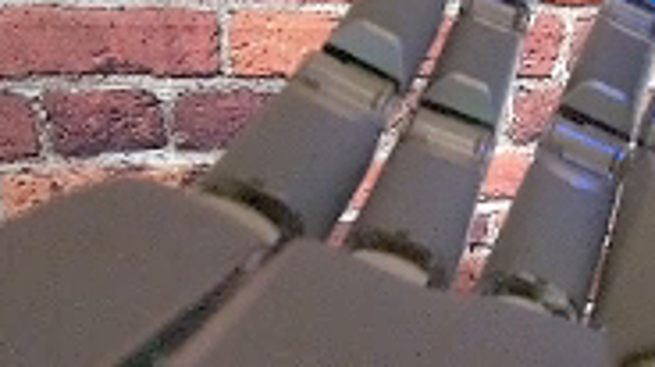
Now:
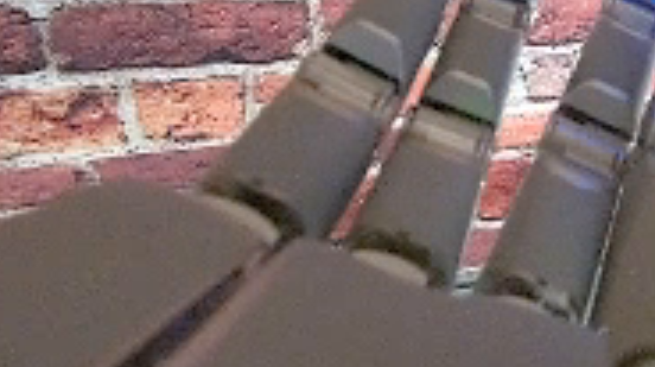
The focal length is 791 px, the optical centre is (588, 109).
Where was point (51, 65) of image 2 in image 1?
[170, 144]
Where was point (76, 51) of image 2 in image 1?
[193, 132]
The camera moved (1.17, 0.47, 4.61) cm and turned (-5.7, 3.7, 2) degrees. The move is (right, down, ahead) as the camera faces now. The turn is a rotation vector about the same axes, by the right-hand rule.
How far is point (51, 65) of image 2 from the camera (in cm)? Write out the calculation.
Match in image 1: (170, 144)
Lens distortion: small
Corrected for the turn = (170, 144) rotated by (5.7, -3.7, -2) degrees = (103, 81)
Shift in x = 103 - 51 = 52 px
Pixels from centre = 103 - 588 = -485 px
Depth = (focal length * move right - pixels from centre * move ahead) / shift = (791 * 1.17 - (-485) * 4.61) / 52 = (925.47 - (-2235.85)) / 52 = 3161.32 / 52 = 60.8 cm
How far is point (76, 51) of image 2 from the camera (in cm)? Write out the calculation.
Match in image 1: (193, 132)
Lens distortion: small
Corrected for the turn = (193, 132) rotated by (5.7, -3.7, -2) degrees = (126, 68)
Shift in x = 126 - 76 = 50 px
Pixels from centre = 126 - 588 = -462 px
Depth = (focal length * move right - pixels from centre * move ahead) / shift = (791 * 1.17 - (-462) * 4.61) / 50 = (925.47 - (-2129.82)) / 50 = 3055.29 / 50 = 61.1 cm
